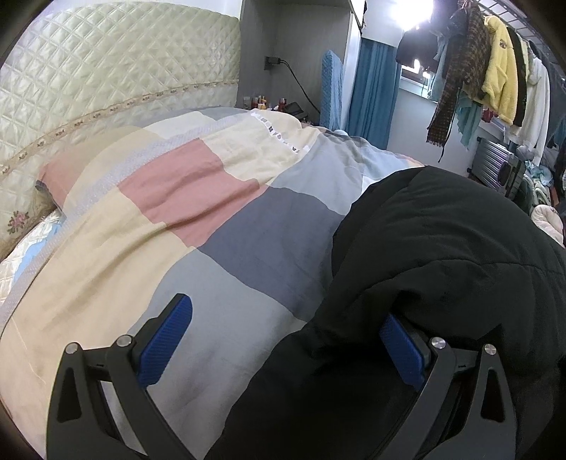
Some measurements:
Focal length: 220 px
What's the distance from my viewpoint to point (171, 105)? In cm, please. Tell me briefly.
About 54.4 cm.
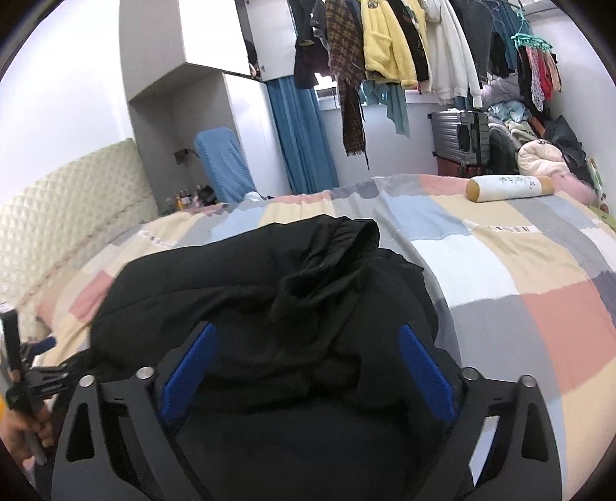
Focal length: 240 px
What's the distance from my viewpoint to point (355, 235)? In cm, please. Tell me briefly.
About 17.7 cm.
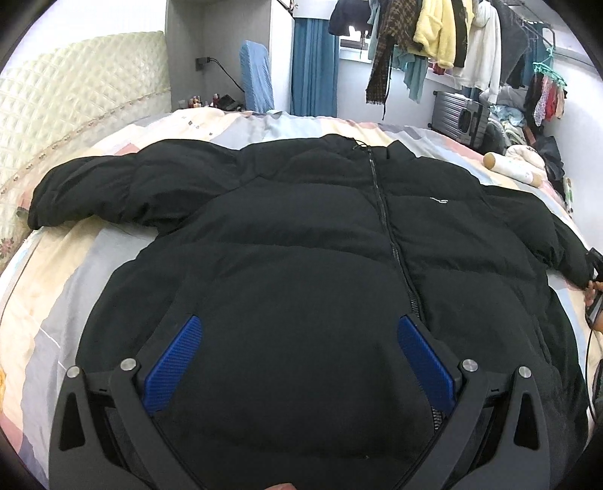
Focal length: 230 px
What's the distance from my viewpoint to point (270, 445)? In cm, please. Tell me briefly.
About 8.5 cm.
